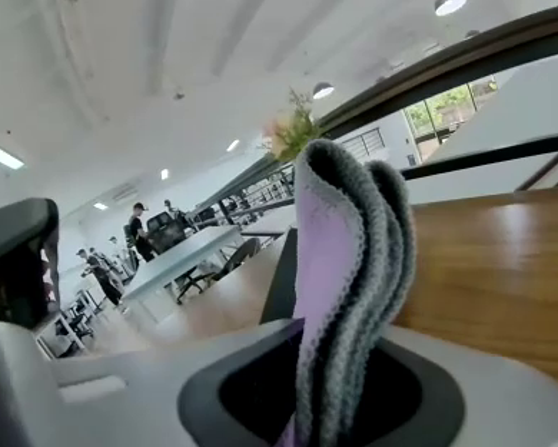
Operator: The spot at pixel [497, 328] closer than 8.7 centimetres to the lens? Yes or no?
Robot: No
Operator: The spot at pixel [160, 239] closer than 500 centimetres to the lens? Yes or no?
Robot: Yes
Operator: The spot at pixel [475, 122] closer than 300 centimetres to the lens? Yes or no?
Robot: Yes
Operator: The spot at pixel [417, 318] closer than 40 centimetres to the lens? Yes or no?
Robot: Yes
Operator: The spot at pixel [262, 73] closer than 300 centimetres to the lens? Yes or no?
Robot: No
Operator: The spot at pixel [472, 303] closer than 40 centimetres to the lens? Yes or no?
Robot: Yes
